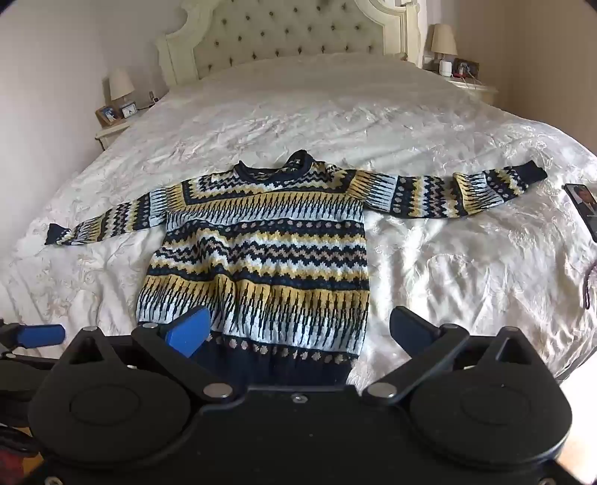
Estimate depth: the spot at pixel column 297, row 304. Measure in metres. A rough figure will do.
0.35 metres

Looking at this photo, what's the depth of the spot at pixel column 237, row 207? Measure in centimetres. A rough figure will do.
51 centimetres

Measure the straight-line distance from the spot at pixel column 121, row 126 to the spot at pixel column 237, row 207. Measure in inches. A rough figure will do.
62 inches

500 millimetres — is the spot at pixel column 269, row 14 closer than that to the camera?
nope

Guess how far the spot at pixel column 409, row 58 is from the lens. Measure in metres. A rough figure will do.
1.42 metres

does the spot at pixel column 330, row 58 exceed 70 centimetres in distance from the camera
yep

